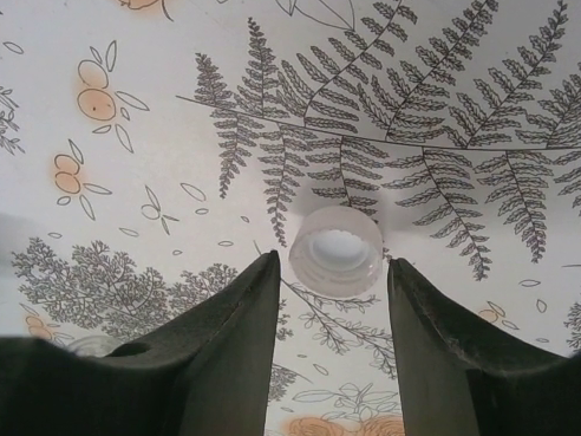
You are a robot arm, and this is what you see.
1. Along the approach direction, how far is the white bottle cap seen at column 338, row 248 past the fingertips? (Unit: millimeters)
About 7 millimeters
